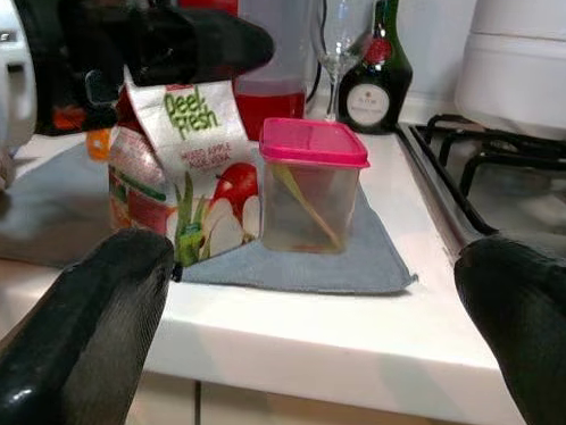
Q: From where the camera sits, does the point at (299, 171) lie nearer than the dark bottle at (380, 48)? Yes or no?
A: yes
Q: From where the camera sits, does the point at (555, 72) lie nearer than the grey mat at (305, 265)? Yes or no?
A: no
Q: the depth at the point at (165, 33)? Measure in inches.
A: I'd say 7.2 in.
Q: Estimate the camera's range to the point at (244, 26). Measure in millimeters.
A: Roughly 216 mm.
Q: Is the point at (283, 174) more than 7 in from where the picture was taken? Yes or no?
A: yes
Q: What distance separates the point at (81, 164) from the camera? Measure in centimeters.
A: Depth: 40.4 cm.
